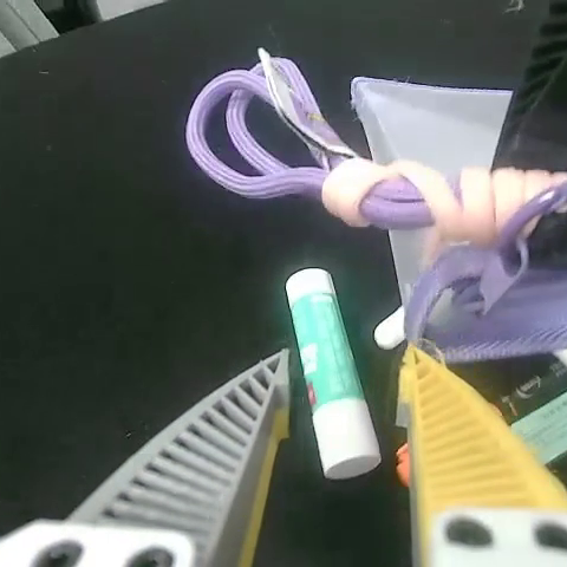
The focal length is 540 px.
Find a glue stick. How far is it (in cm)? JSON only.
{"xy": [343, 425], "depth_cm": 18.7}
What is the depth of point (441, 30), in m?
0.385
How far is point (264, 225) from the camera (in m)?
0.273
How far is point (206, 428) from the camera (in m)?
0.100
